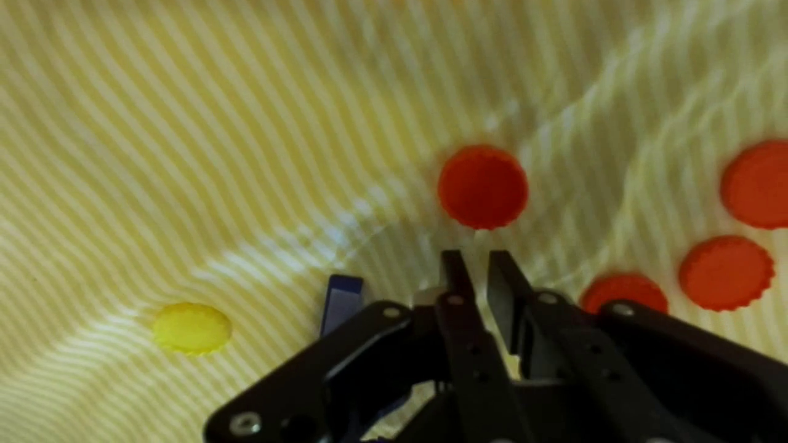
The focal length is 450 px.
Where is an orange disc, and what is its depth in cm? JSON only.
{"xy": [483, 187], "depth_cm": 16.1}
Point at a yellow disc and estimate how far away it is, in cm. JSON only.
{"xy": [192, 327], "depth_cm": 20.1}
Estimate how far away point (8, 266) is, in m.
0.187
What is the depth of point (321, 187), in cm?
16.8
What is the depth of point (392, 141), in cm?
15.8
